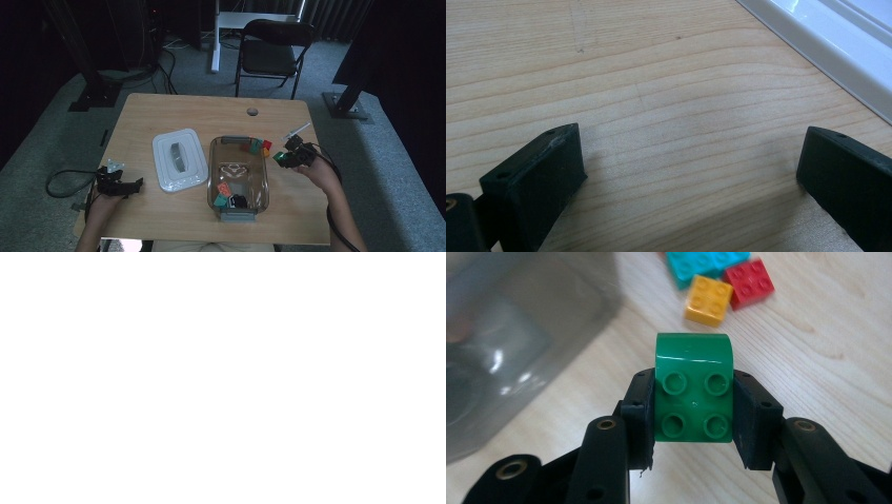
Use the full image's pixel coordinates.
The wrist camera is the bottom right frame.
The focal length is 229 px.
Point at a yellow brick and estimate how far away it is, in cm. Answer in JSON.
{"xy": [708, 299], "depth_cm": 18.2}
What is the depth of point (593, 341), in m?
0.196
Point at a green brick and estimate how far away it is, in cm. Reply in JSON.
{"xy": [694, 394], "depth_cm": 10.1}
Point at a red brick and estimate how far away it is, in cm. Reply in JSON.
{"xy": [750, 281], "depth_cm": 18.5}
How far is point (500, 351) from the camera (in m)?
0.191
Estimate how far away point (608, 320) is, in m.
0.198
